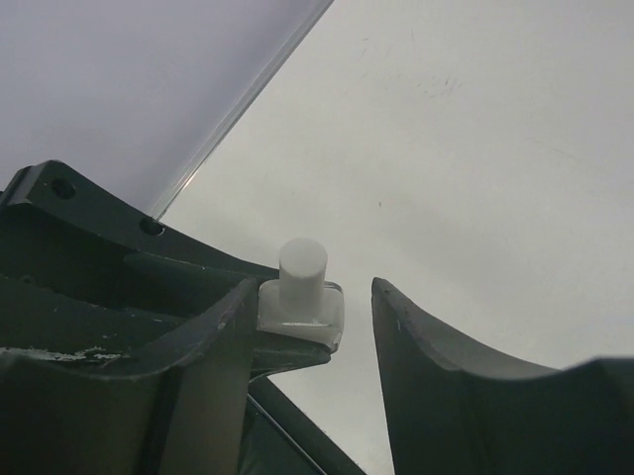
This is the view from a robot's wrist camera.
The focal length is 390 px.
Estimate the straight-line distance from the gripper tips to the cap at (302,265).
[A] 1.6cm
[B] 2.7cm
[B] 2.7cm
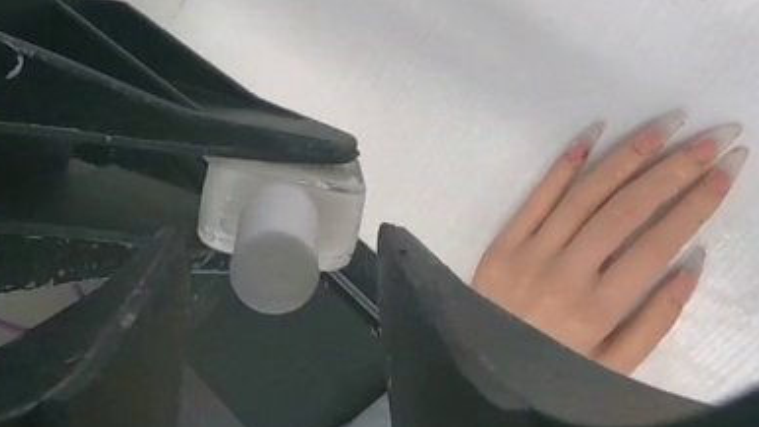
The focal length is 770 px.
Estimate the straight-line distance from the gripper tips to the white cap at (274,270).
1.3cm.
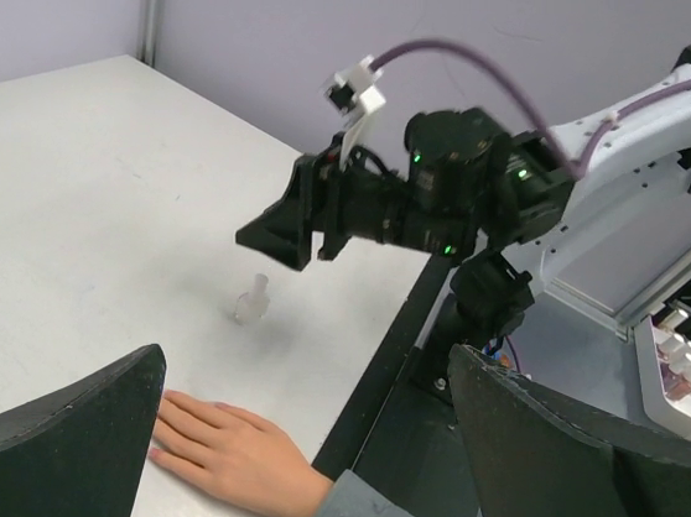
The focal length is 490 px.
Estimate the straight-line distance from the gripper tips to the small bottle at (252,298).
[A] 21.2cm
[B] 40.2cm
[B] 40.2cm
